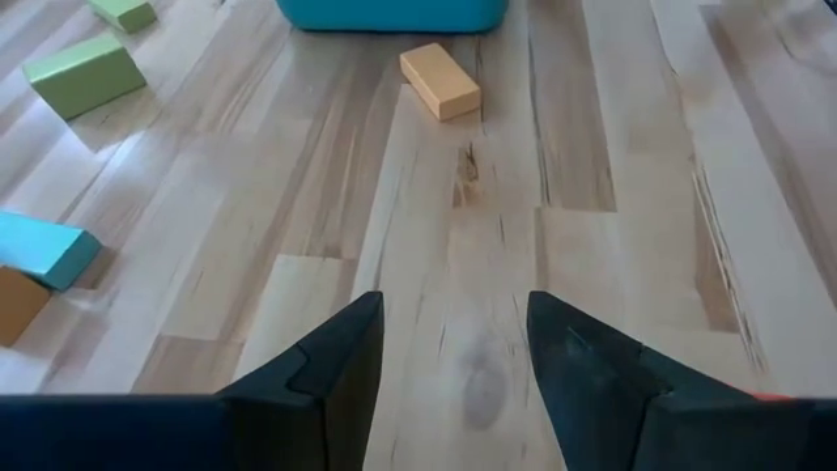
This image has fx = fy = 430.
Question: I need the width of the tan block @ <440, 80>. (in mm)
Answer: 33 mm.

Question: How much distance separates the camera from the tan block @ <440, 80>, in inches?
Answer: 10.8 in.

